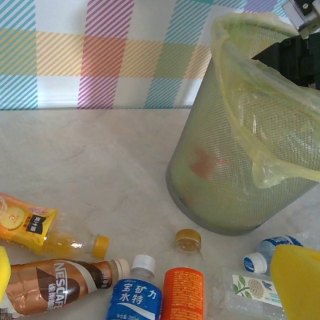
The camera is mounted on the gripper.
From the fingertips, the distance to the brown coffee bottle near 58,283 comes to 0.244 metres.
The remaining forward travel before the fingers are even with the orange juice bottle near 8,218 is 0.196 metres.
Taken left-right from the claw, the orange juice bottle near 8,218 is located 0.164 metres left.
